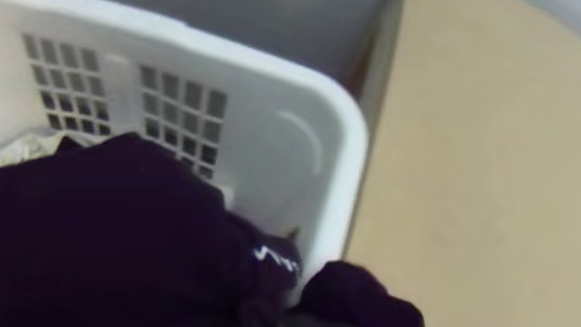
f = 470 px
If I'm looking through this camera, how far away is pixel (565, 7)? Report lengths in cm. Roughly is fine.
48 centimeters

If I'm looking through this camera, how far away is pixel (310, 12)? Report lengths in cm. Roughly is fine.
62 centimeters

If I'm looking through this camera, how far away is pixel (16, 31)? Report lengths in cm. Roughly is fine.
35 centimeters

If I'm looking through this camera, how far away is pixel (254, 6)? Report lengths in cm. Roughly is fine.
63 centimeters

